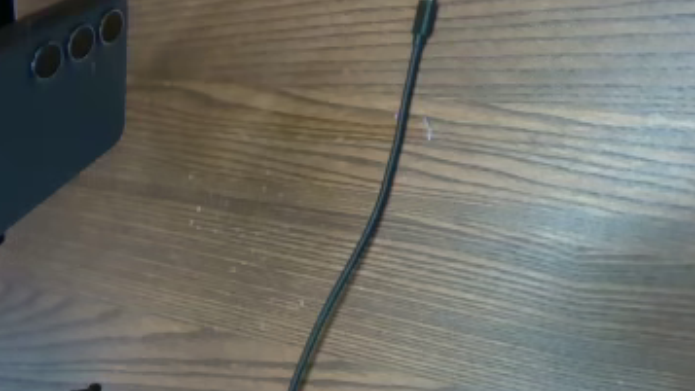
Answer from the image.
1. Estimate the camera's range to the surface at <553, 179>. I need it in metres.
0.329 metres
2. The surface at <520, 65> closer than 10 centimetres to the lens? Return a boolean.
false
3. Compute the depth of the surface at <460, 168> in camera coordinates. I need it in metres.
0.354 metres
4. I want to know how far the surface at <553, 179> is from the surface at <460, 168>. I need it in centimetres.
5.4 centimetres
